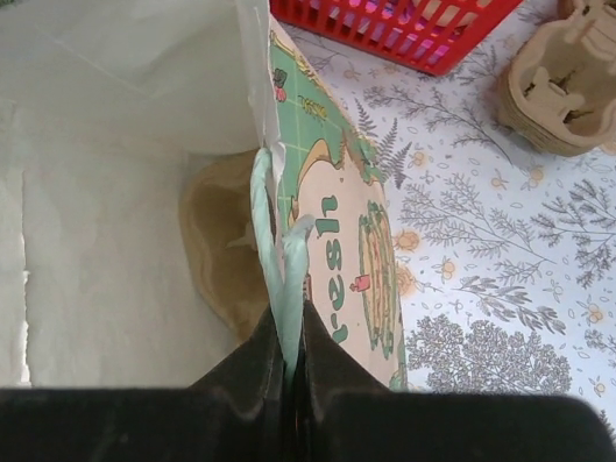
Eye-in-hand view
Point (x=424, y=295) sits 41.7 cm from the camera.
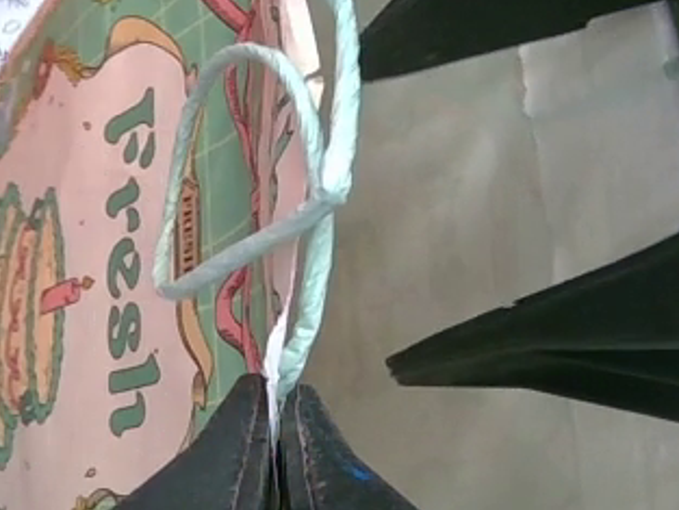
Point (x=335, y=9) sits 14.6 cm from the camera.
